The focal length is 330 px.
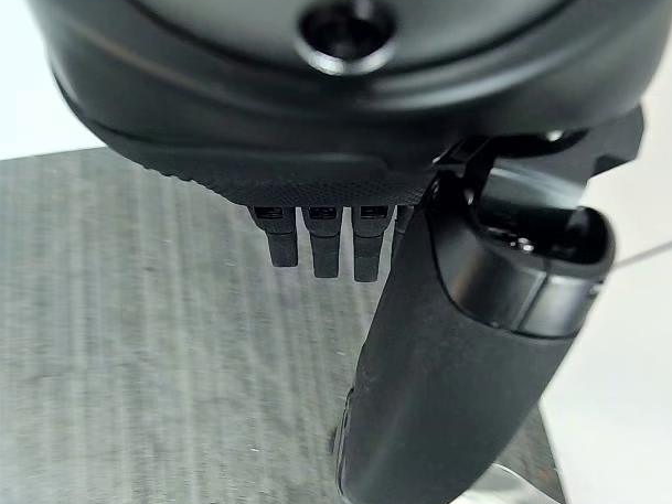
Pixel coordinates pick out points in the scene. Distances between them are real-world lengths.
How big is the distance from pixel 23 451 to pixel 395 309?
2.315ft

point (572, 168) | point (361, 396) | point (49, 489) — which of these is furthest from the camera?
point (49, 489)

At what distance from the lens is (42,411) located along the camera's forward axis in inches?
20.19

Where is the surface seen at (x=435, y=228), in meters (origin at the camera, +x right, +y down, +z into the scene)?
(0.018, -0.004, 0.061)

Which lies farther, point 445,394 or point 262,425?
point 262,425

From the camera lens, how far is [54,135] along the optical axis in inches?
22.97

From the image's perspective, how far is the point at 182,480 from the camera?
19.40 inches

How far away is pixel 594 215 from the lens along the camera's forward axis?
0.193 ft

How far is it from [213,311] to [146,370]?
0.132 m

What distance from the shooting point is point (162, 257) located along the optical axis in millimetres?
575

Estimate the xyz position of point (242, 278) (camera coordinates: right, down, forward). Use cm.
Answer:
(-15.8, 4.5, 56.9)

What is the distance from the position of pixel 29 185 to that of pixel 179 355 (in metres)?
0.406

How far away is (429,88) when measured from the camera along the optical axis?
1.82 inches

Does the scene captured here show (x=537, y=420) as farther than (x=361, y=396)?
Yes

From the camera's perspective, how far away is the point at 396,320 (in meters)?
0.068

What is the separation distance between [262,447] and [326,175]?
55.2 cm

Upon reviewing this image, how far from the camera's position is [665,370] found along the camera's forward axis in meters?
0.314

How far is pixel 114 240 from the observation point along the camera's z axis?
58.0 cm

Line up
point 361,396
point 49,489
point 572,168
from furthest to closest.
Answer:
point 49,489 → point 361,396 → point 572,168

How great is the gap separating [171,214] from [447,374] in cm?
62.0

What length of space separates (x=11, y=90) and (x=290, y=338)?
21.12 inches

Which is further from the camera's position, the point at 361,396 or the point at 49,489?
the point at 49,489

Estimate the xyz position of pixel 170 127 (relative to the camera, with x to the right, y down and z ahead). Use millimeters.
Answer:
(-26, -20, 55)
